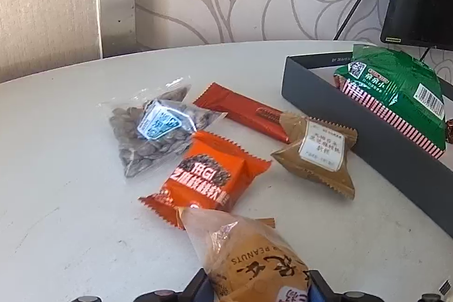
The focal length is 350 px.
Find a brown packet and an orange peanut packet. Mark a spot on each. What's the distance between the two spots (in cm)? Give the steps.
Brown packet: at (316, 154), depth: about 23.7 cm
Orange peanut packet: at (215, 171), depth: about 20.4 cm
Offset in the image plane: about 6.6 cm
Depth offset = 23.7 - 20.4 = 3.3 cm
Distance = sqrt(offset in the image plane^2 + depth offset^2) = sqrt(6.6^2 + 3.3^2) = 7.4 cm
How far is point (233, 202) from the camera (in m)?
0.208
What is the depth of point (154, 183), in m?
0.236
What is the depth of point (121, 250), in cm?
19.1
